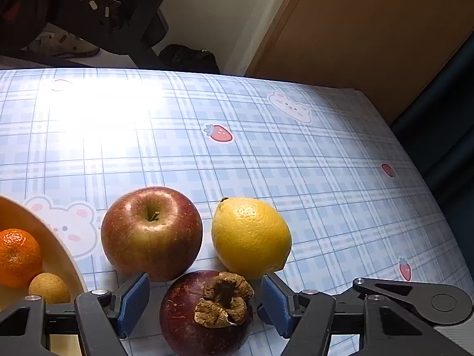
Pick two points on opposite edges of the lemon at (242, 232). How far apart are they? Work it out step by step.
Actual size ≈ 6.1 cm
Endpoints: (214, 214), (286, 262)
Size in the image = sqrt((286 - 214)^2 + (262 - 214)^2) = 87 px
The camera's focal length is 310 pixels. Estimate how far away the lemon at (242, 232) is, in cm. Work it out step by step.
Depth = focal length * actual size / size in the image = 310 * 6.1 / 87 = 21.7 cm
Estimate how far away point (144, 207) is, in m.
0.18
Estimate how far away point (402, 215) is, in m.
0.34
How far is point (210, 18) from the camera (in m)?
0.97
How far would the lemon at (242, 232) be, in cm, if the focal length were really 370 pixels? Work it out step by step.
Depth = focal length * actual size / size in the image = 370 * 6.1 / 87 = 25.9 cm
